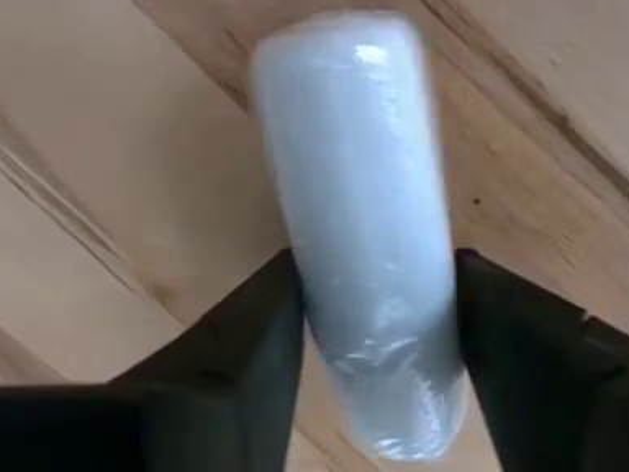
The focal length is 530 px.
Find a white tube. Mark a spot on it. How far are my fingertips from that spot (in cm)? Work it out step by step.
Where the fingertips would meet: pixel (387, 267), depth ≈ 10.9 cm
White tube: pixel (343, 86), depth ≈ 7.9 cm
Ahead = object depth − fingertip depth = 7.9 − 10.9 = -3.0 cm
Right of the fingertips ≈ -1.0 cm
Down from the fingertips ≈ -3.2 cm
Total distance = √(ahead² + right² + down²) = √((-3.0)² + (-1.0)² + (-3.2)²) = 4.5 cm
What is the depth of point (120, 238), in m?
0.118
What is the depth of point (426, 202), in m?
0.089
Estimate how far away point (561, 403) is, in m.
0.065
